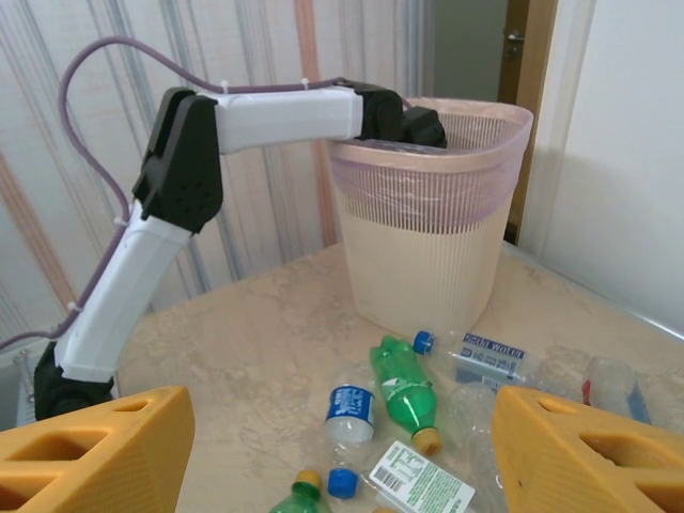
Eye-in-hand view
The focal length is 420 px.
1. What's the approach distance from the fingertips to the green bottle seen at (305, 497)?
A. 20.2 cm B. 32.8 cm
A. 20.2 cm
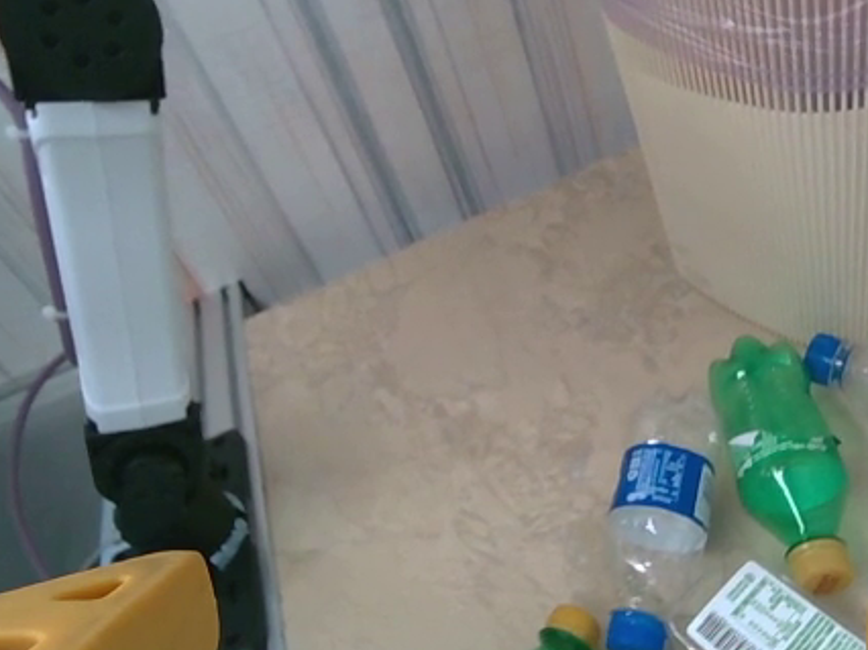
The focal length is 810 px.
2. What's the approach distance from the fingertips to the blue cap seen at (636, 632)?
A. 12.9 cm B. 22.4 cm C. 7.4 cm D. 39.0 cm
B. 22.4 cm
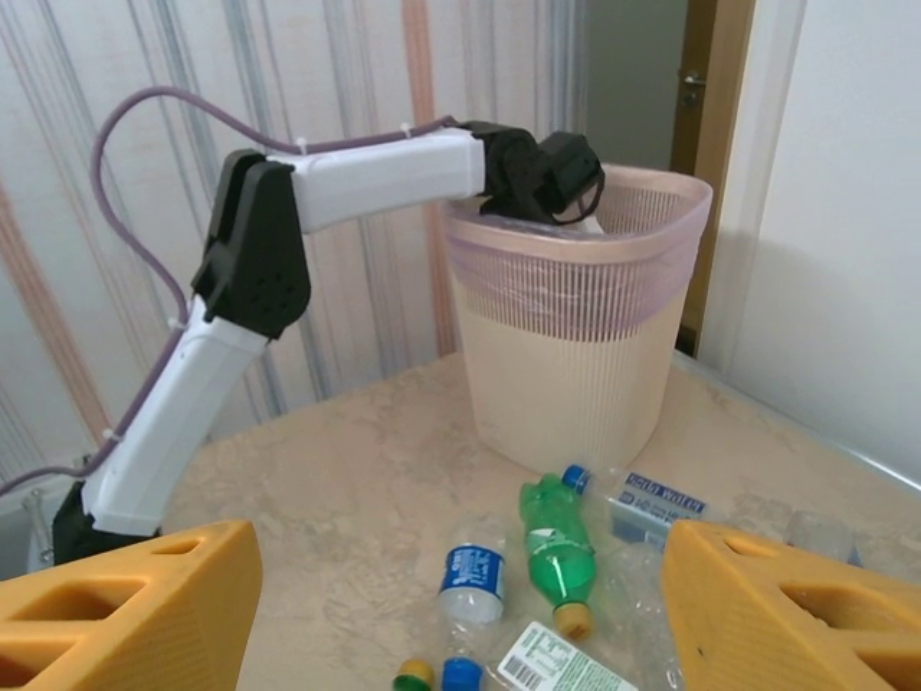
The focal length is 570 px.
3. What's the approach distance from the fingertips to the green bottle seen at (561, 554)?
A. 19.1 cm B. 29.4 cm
B. 29.4 cm
